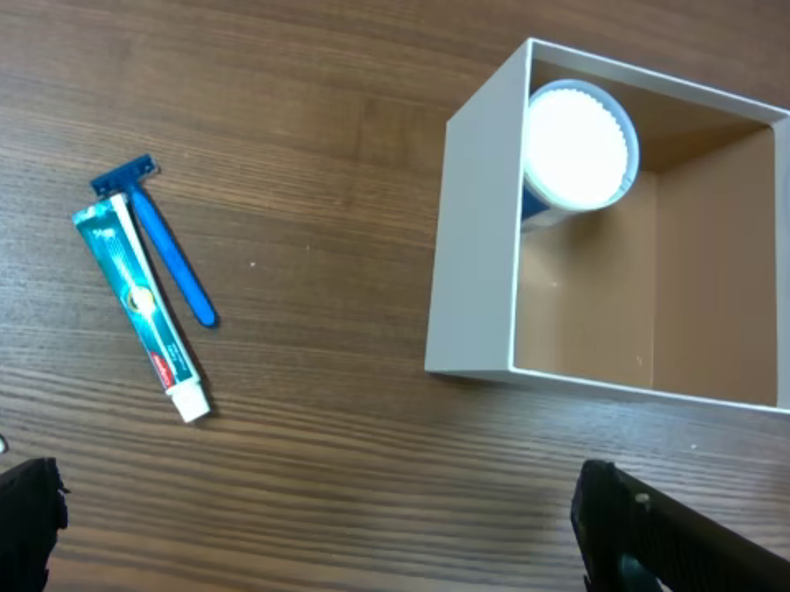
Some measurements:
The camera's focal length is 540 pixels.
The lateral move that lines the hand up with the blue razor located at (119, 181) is 12.3 cm left.
